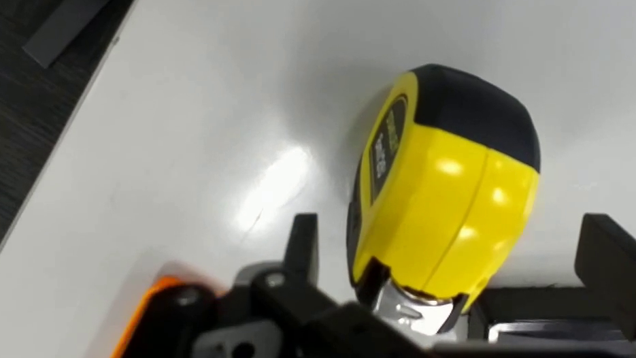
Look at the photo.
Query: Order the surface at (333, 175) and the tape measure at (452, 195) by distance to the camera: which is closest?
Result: tape measure at (452, 195)
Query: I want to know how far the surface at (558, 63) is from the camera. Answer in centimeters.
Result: 20.4
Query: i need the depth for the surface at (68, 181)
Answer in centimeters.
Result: 23.4
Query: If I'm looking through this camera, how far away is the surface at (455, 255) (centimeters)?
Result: 14.7
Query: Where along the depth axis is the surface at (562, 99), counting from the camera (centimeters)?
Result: 20.9
